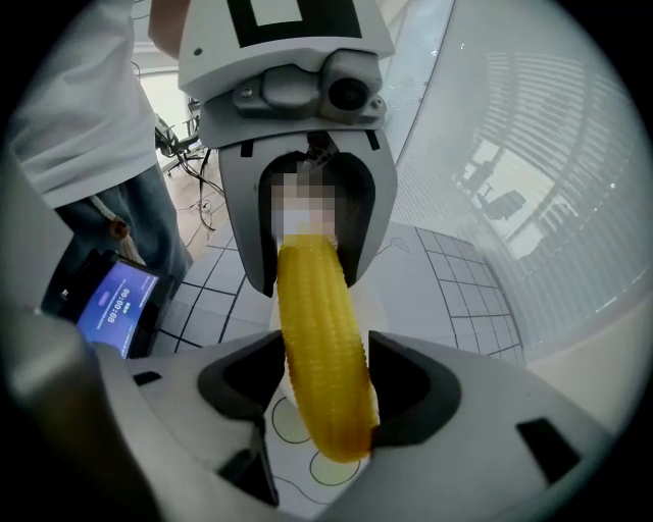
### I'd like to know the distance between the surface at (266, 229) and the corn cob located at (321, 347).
7.1 cm.

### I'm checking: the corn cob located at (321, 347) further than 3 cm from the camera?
Yes.

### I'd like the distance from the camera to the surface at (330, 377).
6.7 cm.

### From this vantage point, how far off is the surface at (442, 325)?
17.4 cm.

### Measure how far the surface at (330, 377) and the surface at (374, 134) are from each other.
13.6 cm.

